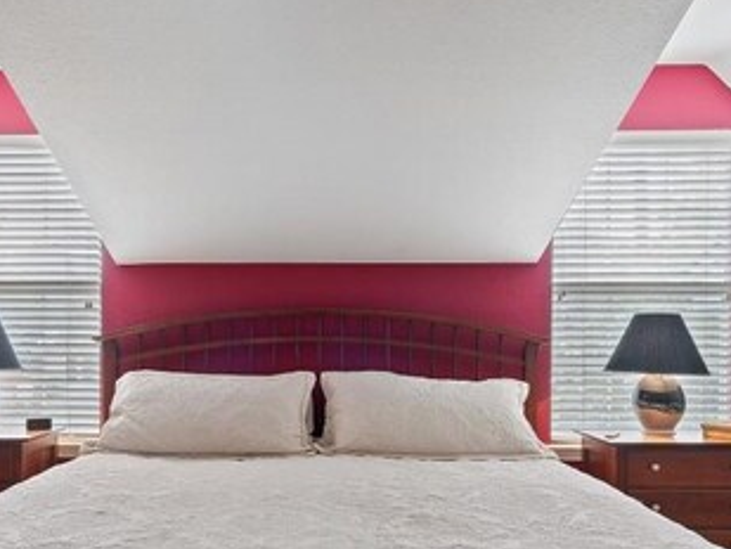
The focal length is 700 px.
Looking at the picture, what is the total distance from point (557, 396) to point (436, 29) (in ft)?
6.47

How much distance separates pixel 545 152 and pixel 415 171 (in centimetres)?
52

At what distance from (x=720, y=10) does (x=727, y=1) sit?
8 centimetres

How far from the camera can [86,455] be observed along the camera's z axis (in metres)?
2.74

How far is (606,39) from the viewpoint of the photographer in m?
2.43

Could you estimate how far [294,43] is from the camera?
2424 millimetres

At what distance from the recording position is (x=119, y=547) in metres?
1.48

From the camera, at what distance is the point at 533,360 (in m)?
3.43

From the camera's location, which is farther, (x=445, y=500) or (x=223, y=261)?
(x=223, y=261)

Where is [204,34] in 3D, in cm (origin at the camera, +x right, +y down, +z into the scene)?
(-54, -78, 238)

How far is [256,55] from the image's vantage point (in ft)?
8.08

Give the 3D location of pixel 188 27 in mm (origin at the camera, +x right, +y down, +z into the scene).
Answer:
(-588, -800, 2350)

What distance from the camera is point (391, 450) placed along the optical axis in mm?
2775

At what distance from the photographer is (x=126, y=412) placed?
2.83 meters

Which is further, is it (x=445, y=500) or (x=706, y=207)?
(x=706, y=207)

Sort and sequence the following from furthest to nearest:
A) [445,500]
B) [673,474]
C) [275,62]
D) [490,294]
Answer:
[490,294]
[673,474]
[275,62]
[445,500]

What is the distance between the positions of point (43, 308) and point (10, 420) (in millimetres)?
596

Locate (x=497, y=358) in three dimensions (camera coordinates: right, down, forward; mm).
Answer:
(643, 425, 3481)

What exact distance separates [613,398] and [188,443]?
2.13m

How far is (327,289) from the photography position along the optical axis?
351cm

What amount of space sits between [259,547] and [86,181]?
79.1 inches

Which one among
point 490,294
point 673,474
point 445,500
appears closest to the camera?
point 445,500
